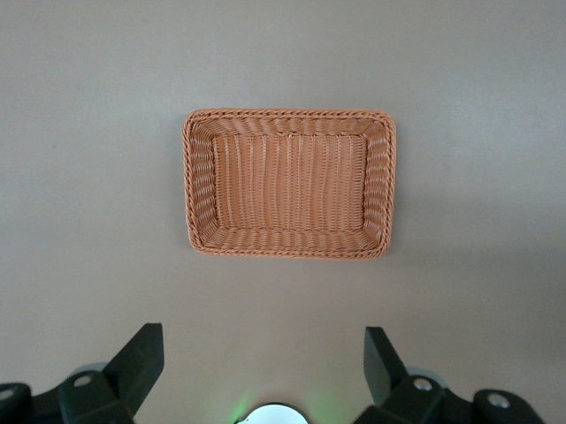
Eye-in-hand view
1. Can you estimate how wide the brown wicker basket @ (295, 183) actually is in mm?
242
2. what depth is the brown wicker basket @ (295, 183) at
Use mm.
625
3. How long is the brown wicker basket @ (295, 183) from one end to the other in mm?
344
